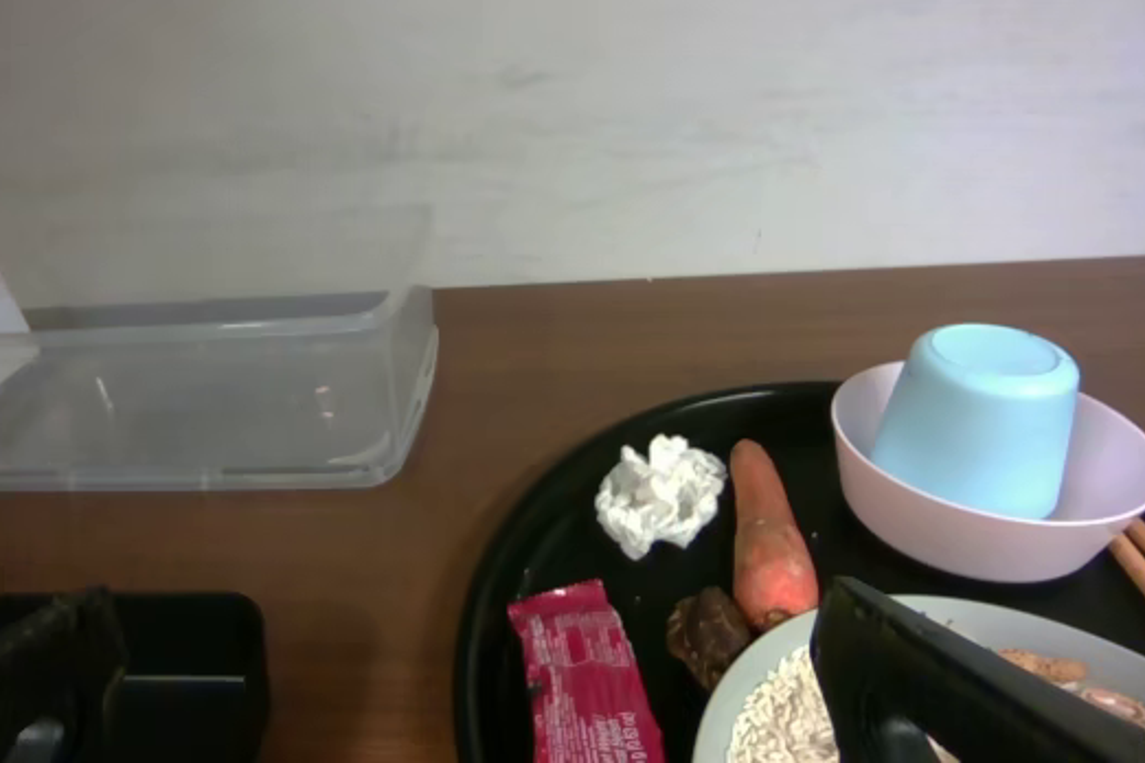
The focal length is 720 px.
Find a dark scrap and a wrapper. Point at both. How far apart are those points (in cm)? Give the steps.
Dark scrap: at (713, 630), depth ≈ 27.2 cm
Wrapper: at (586, 676), depth ≈ 25.8 cm
Gap across the image ≈ 5.2 cm
Depth gap = 27.2 - 25.8 = 1.4 cm
Distance = sqrt(gap across the image^2 + depth gap^2) = sqrt(5.2^2 + 1.4^2) = 5.4 cm
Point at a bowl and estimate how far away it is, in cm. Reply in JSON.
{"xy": [999, 542], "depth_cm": 27.9}
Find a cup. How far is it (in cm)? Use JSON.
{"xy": [975, 419], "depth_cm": 28.3}
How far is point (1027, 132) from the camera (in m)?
0.52
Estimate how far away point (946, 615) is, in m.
0.27
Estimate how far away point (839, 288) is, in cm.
56.0
